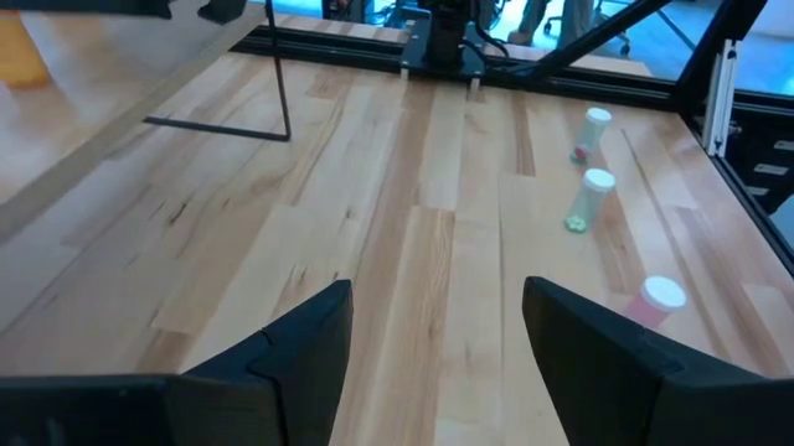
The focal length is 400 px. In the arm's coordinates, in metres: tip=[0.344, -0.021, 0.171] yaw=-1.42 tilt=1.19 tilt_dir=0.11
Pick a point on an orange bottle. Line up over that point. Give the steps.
Orange bottle: pixel (22, 68)
Going straight down, the gripper lands: below the picture
Error right in the picture ~ -0.227 m
Error up in the picture ~ 0.161 m
Picture right, in the arm's axes = (cos(yaw), sin(yaw)) = (cos(-1.42), sin(-1.42)) = (0.150, -0.989)
Picture up, in the arm's axes = (-sin(yaw), cos(yaw)) = (0.989, 0.150)
Move = error right * picture right + error up * picture up = -0.227 * (0.150, -0.989) + 0.161 * (0.989, 0.150) = (0.125, 0.249) m
Target = tip + move = (0.344, -0.021) + (0.125, 0.249) = (0.469, 0.228) m
Distance to move = sqrt(0.125**2 + 0.249**2) = 0.279 m
Lined up to begin with (within 0.02 m)? 0.279 >= 0.02, so no
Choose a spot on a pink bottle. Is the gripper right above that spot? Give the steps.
Pink bottle: pixel (660, 299)
Going straight down, the gripper lands: below the picture
Error right in the picture ~ 0.175 m
Error up in the picture ~ 0.098 m
Picture right, in the arm's axes = (cos(yaw), sin(yaw)) = (cos(-1.42), sin(-1.42)) = (0.150, -0.989)
Picture up, in the arm's axes = (-sin(yaw), cos(yaw)) = (0.989, 0.150)
Move = error right * picture right + error up * picture up = 0.175 * (0.150, -0.989) + 0.098 * (0.989, 0.150) = (0.123, -0.158) m
Target = tip + move = (0.344, -0.021) + (0.123, -0.158) = (0.467, -0.179) m
Distance to move = sqrt(0.123**2 + (-0.158)**2) = 0.200 m
Lined up (within 0.02 m)? 0.200 >= 0.02, so no
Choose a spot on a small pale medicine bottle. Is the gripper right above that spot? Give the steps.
Small pale medicine bottle: pixel (597, 180)
Going straight down, the gripper lands: below the picture
Error right in the picture ~ 0.176 m
Error up in the picture ~ 0.226 m
Picture right, in the arm's axes = (cos(yaw), sin(yaw)) = (cos(-1.42), sin(-1.42)) = (0.150, -0.989)
Picture up, in the arm's axes = (-sin(yaw), cos(yaw)) = (0.989, 0.150)
Move = error right * picture right + error up * picture up = 0.176 * (0.150, -0.989) + 0.226 * (0.989, 0.150) = (0.250, -0.140) m
Target = tip + move = (0.344, -0.021) + (0.250, -0.140) = (0.594, -0.161) m
Distance to move = sqrt(0.250**2 + (-0.140)**2) = 0.287 m
Lined up (within 0.02 m)? 0.287 >= 0.02, so no
